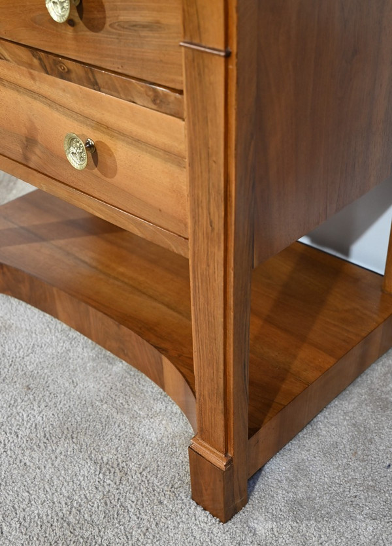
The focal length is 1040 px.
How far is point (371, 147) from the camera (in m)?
1.131
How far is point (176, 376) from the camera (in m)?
1.289
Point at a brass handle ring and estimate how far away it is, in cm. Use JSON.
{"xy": [78, 150], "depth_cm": 109.2}
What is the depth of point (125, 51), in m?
0.997
